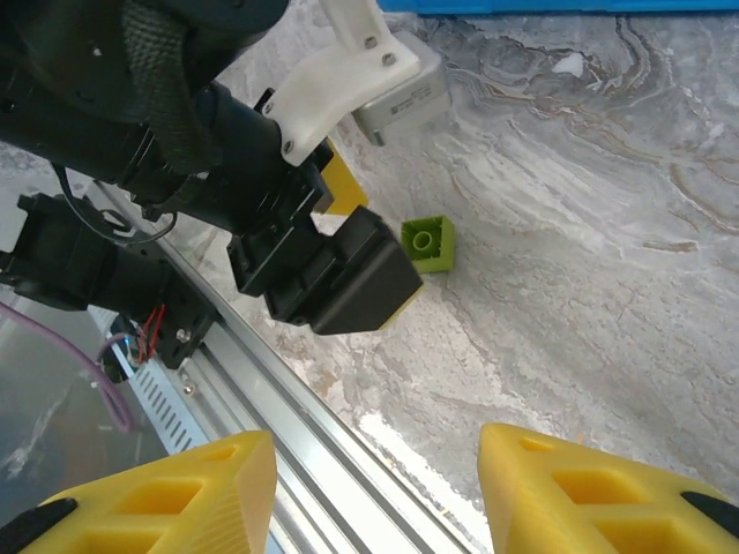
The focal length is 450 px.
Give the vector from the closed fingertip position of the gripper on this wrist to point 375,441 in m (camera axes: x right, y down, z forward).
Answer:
(0.002, 0.070, 0.196)

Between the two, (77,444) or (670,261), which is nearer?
(670,261)

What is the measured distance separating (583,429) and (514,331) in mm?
64

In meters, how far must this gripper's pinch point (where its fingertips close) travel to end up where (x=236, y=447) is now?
0.029

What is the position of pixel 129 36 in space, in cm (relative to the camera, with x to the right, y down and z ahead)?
(-5.8, -5.8, 10.6)

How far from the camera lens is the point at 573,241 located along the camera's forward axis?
26.6 cm

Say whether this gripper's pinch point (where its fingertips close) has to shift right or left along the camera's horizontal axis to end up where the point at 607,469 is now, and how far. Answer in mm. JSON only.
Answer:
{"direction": "right", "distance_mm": 36}

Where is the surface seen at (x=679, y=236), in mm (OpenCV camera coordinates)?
(164, -22, 238)

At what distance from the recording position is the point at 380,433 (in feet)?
0.952

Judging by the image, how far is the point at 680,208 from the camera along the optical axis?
0.794 feet

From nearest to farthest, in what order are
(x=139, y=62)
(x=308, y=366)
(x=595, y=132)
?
(x=139, y=62)
(x=595, y=132)
(x=308, y=366)

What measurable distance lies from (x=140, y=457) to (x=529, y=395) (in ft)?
1.158

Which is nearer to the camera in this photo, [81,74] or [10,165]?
[81,74]

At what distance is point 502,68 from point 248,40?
27.4 cm

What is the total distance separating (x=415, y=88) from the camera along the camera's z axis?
7.35 inches

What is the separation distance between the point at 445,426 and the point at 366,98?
18.9cm

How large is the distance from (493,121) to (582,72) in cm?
6.4

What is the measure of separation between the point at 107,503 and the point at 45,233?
0.370 m

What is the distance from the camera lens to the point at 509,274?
0.920ft

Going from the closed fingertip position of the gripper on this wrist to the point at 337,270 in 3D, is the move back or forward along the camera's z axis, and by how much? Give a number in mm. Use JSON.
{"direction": "forward", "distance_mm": 104}

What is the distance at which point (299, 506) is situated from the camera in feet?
0.986

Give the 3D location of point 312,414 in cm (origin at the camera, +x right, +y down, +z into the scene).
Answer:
(-4.2, 9.8, 32.1)

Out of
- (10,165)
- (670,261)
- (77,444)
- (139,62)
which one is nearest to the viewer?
(139,62)

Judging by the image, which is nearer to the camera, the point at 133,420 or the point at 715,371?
the point at 715,371

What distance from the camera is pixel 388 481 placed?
275 mm

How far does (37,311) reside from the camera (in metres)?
0.620

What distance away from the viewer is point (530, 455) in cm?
7.5
